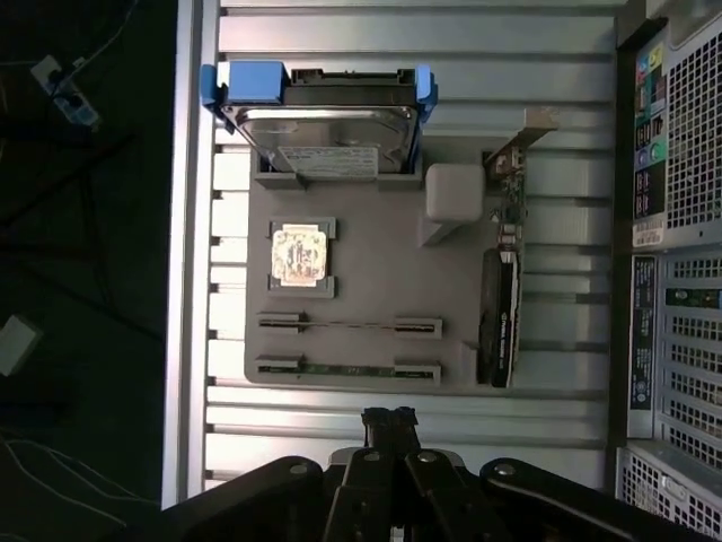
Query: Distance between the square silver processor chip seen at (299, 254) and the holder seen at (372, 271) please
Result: Roughly 6 cm
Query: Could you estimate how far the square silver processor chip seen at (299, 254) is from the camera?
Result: Roughly 35 cm
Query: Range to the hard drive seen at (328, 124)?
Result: Roughly 23 cm
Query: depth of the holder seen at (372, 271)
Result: Roughly 36 cm
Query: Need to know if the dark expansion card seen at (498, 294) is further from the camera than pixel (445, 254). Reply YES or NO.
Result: NO
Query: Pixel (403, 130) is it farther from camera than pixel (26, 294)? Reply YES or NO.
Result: NO
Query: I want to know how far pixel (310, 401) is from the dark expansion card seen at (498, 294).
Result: Roughly 18 cm
